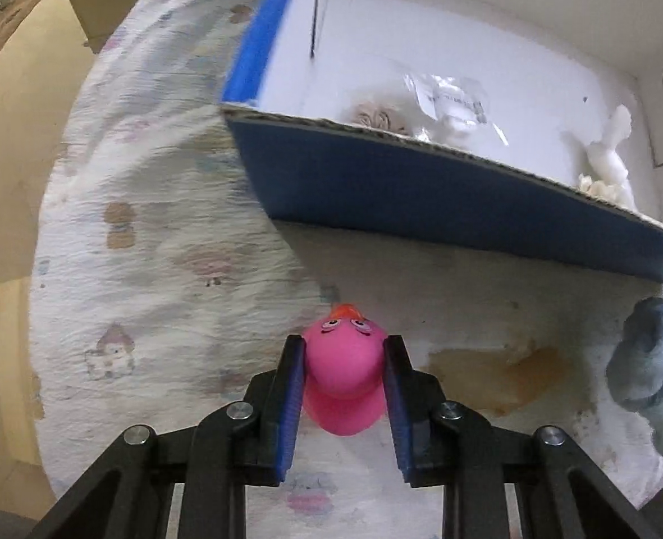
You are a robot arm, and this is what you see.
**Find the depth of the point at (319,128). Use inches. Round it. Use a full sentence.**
In this image, the depth of the point at (319,128) is roughly 3 inches.

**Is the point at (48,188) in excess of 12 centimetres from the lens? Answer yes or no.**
Yes.

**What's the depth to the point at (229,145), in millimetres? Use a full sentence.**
The z-distance from the camera to the point at (229,145) is 184 millimetres.

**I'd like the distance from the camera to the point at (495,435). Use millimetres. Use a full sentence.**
The camera sees the point at (495,435) at a depth of 66 millimetres.

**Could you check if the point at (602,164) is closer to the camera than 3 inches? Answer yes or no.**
No.

